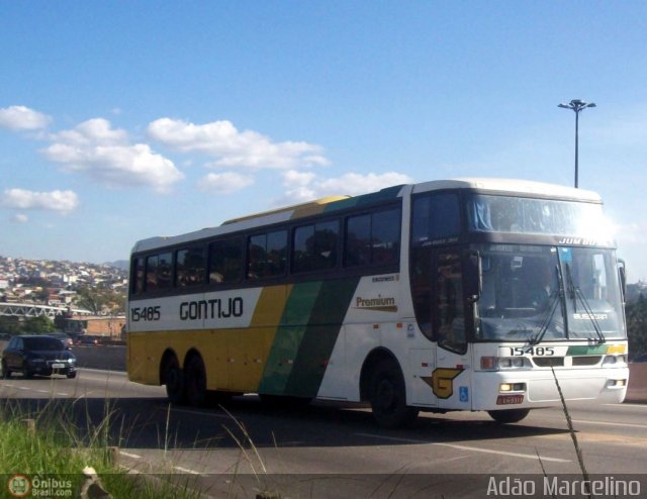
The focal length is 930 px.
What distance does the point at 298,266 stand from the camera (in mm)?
16203

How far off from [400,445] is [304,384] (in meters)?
4.17

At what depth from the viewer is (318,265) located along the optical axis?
1560 centimetres

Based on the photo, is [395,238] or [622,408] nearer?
[395,238]

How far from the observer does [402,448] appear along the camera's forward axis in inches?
469

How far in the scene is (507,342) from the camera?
487 inches

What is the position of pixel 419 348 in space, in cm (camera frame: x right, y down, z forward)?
(135, 140, 1313)

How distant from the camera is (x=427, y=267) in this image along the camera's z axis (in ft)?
43.1

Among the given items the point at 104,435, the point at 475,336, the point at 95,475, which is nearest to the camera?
the point at 95,475

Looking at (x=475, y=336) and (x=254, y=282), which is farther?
(x=254, y=282)

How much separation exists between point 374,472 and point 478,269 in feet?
10.8

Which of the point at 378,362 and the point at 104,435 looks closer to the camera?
the point at 104,435

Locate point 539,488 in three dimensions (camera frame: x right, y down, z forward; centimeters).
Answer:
(207, 229, 891)

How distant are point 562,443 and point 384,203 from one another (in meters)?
4.39

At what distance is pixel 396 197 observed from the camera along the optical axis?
45.6 feet

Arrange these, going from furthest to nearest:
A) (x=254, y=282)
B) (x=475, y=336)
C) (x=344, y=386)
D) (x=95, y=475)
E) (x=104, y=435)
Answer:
(x=254, y=282) > (x=344, y=386) > (x=475, y=336) > (x=104, y=435) > (x=95, y=475)

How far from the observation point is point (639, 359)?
3878 cm

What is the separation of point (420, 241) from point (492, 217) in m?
1.10

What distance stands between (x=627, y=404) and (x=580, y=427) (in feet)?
24.0

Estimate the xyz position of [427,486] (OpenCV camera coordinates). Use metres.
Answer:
(1.03, 2.35, 9.23)

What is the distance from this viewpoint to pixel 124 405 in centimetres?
1984

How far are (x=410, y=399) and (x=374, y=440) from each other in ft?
2.69

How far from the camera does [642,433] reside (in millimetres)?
13711
